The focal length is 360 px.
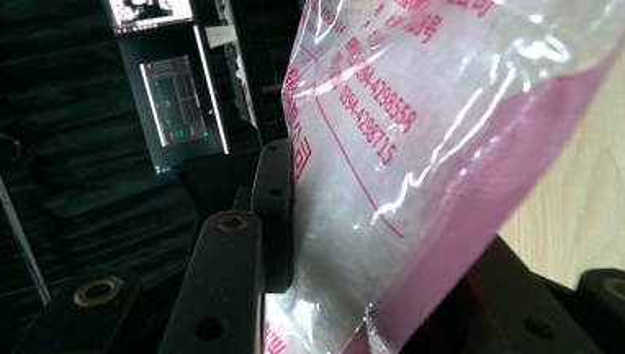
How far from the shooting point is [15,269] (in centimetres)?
244.5

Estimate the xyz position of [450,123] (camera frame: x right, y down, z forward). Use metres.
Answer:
(0.025, -0.010, 0.064)

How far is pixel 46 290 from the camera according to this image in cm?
250.9

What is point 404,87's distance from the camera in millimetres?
75

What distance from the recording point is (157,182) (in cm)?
242.7

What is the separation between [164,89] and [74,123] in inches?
38.03

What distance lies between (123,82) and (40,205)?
1031mm

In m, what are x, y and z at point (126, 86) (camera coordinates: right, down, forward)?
(-1.211, -0.592, 2.270)

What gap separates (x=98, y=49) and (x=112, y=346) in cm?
266.7

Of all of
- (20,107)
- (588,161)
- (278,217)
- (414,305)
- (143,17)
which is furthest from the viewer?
(20,107)

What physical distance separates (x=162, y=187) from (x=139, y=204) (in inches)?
7.96

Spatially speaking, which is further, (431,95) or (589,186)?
(589,186)

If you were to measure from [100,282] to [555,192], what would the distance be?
0.894 ft

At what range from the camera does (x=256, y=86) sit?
1.280 meters

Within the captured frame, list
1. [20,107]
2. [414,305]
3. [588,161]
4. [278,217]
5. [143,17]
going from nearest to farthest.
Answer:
1. [414,305]
2. [278,217]
3. [588,161]
4. [143,17]
5. [20,107]

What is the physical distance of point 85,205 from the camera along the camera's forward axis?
2413 millimetres

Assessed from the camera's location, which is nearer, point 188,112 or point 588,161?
point 588,161

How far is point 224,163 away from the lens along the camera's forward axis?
1.929 meters

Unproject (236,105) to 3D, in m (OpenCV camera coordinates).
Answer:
(-0.394, -0.368, 1.822)

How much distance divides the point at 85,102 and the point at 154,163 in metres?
0.838

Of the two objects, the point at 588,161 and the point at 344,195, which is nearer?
the point at 344,195

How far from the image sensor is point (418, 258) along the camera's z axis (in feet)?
0.217

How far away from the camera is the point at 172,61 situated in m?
1.737
